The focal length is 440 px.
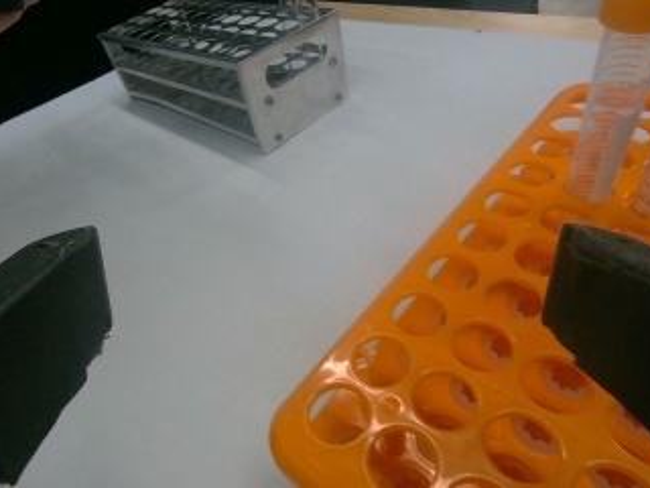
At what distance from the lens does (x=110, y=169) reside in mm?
373

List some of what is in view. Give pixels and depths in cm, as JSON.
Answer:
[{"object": "perforated silver metal rack", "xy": [234, 62], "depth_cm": 29.8}, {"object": "orange plastic rack", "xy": [512, 336], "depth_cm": 14.3}]

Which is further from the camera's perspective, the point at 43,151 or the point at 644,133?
the point at 43,151

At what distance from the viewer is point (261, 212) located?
294mm

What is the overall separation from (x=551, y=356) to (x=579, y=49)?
0.335 metres

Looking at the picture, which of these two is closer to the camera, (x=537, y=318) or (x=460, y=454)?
(x=460, y=454)

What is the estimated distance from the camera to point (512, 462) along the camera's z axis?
120 mm

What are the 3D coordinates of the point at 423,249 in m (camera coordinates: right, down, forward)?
(0.038, 0.002, 0.177)

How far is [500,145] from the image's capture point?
0.299 metres

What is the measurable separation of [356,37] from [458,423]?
45.1 centimetres

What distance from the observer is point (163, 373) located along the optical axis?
214 millimetres

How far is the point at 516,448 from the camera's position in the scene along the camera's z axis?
121mm

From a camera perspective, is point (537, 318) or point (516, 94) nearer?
point (537, 318)

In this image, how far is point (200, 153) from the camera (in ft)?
1.200

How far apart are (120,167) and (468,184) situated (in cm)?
28.5

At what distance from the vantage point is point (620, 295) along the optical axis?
0.073m

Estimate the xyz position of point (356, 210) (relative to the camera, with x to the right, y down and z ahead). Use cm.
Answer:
(1.9, -2.1, 27.7)

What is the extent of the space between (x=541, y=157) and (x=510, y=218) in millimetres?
44
